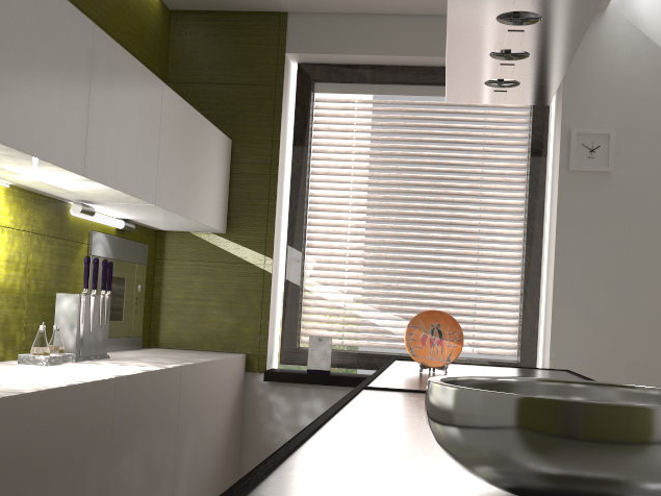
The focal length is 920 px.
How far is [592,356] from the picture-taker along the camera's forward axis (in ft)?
12.9

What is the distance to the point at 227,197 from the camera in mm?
4249

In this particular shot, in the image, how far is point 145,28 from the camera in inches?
159

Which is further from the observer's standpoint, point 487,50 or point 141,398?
point 141,398

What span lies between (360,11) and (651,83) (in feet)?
4.32

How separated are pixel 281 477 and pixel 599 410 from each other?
0.32 meters

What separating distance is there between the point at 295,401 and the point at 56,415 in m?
2.12

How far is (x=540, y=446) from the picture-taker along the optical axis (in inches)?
29.9

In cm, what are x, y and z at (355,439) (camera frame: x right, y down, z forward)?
(3, 25, 121)

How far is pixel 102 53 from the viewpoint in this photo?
2671 mm

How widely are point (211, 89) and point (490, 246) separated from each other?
1.49 m

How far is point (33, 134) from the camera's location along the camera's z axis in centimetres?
225

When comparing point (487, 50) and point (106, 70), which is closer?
point (487, 50)

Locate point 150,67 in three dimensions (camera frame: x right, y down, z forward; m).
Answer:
(-0.80, -0.80, 4.12)

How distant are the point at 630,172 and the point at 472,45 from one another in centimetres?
188

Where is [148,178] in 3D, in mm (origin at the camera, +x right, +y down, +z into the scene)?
(-614, -232, 3121)

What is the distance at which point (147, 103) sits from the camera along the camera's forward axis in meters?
3.08

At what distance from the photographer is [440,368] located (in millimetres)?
2815

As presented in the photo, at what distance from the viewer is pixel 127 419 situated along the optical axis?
2.63 meters

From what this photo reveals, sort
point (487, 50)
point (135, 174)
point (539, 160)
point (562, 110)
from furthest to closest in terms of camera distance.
point (539, 160) → point (562, 110) → point (135, 174) → point (487, 50)

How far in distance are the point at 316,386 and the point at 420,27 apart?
5.56ft

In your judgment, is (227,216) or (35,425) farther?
(227,216)

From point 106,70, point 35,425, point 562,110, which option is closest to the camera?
point 35,425
